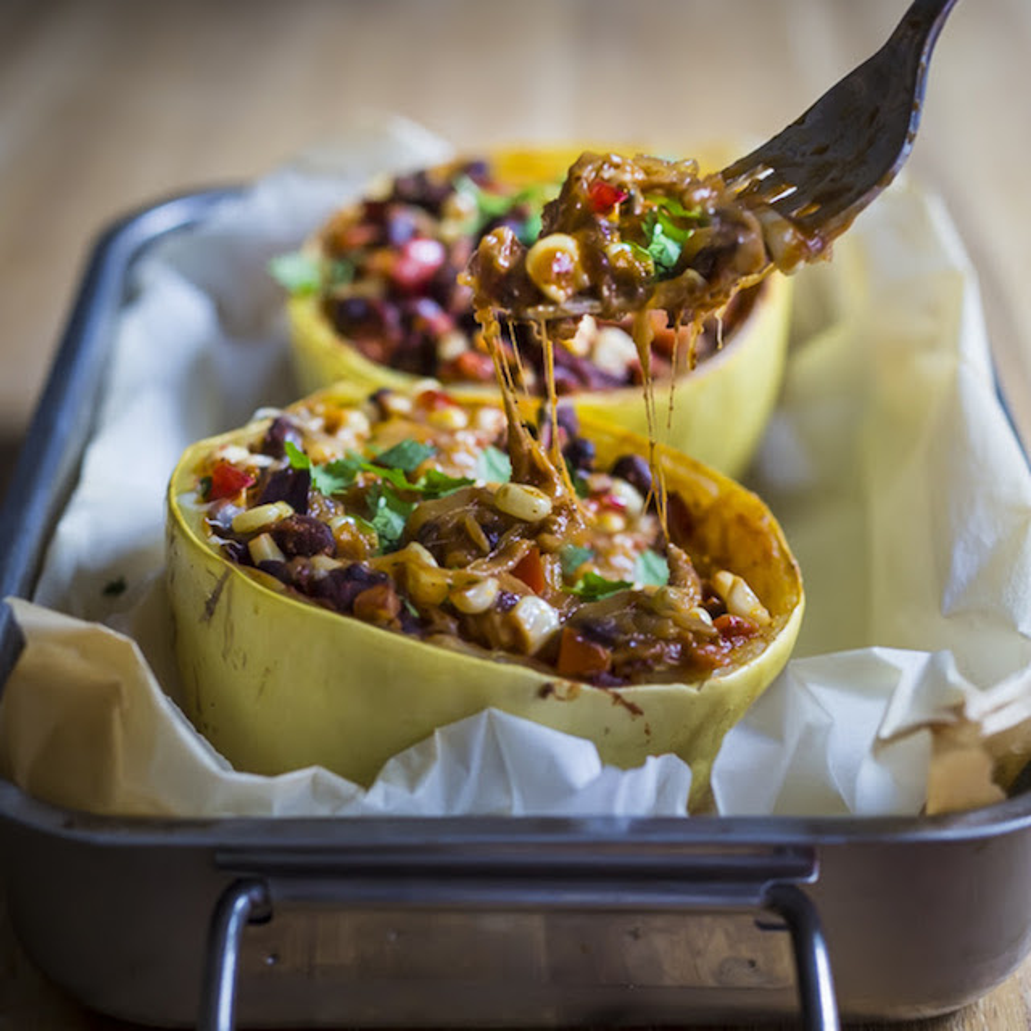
How far would I have to move to get from the point at (527, 256) to the black bean at (303, 537) in a straight line?
Options: 10.1 centimeters | 7.0 centimeters
Answer: 7.0 centimeters
What's the z-distance of the stuffed spaghetti squash half at (467, 583) from the camera?
Options: 45.0 centimeters | 25.4 centimeters
Answer: 45.0 centimeters
The stuffed spaghetti squash half at (467, 583) and the corn kernel at (556, 266): distance?
Options: 16.5 centimeters | 10.2 centimeters | 6.3 centimeters
Answer: 6.3 centimeters
